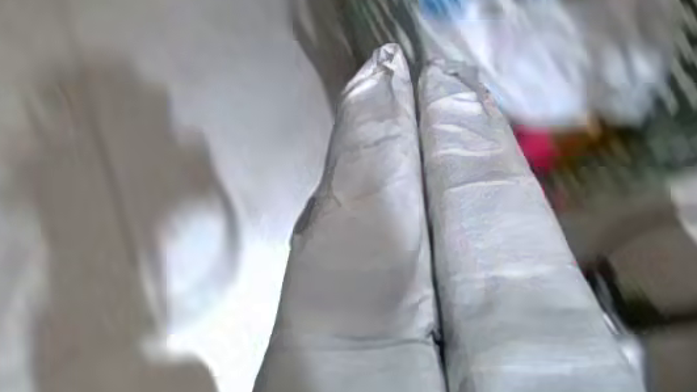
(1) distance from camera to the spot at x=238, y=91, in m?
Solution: Roughly 0.814 m.
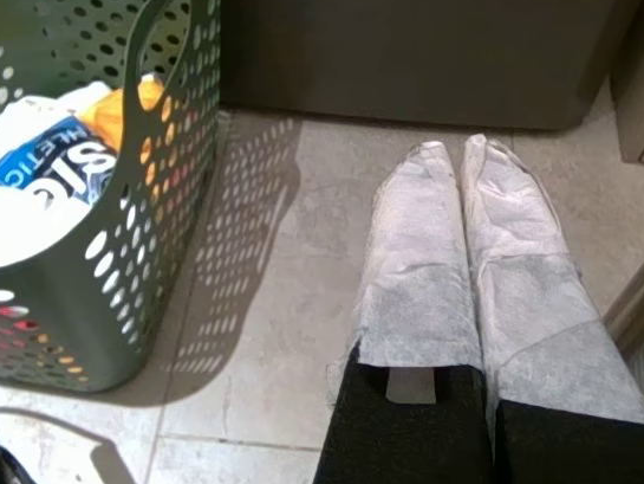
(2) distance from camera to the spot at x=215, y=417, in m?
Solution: Roughly 0.750 m.
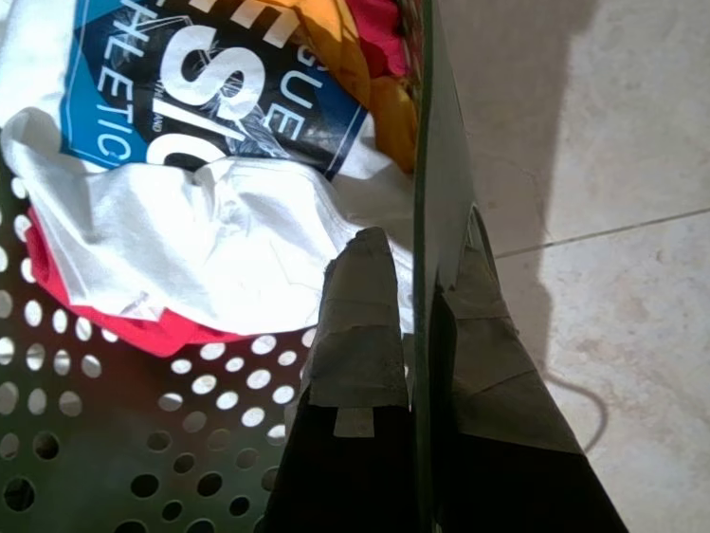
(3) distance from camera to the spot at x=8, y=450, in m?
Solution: Roughly 0.276 m.
